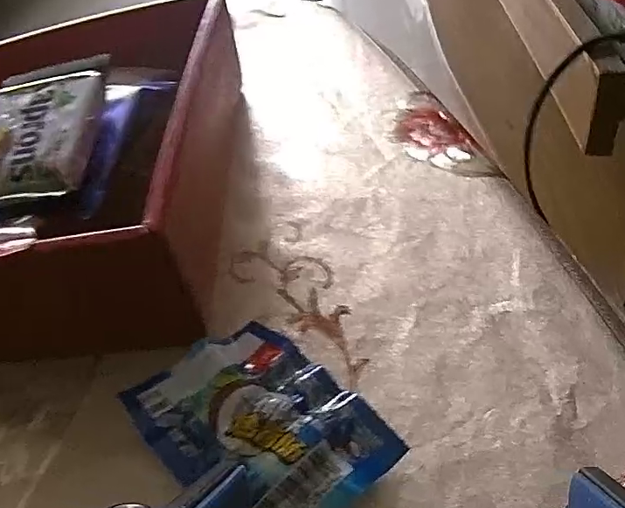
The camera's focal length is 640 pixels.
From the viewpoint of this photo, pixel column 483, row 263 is 0.262 metres away.
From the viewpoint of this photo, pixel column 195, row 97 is 0.266 metres away.
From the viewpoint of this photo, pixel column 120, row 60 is 0.348 metres away.
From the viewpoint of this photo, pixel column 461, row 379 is 0.230 metres away.
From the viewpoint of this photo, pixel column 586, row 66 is 0.304 metres away.
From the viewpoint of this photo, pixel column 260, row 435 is 0.212 metres away.
